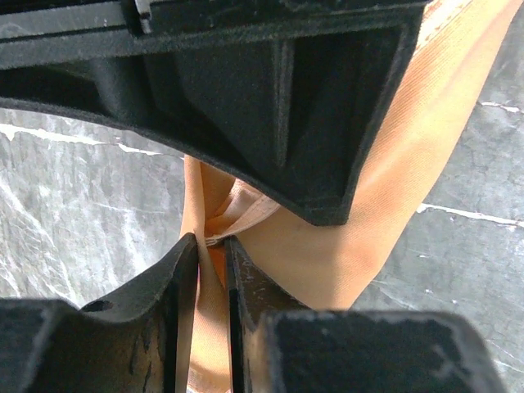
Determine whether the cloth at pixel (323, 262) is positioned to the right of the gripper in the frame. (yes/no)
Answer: Yes
